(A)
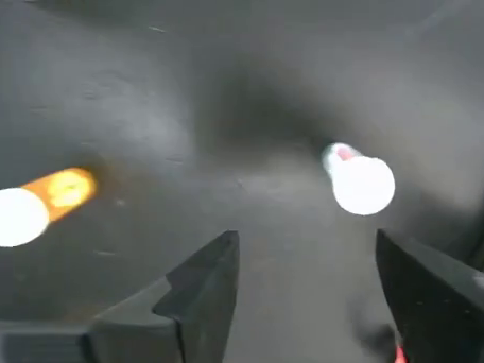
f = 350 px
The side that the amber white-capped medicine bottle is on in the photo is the left.
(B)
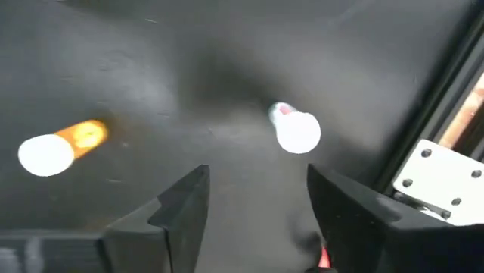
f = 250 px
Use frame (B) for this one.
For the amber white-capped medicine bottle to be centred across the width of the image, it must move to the right.
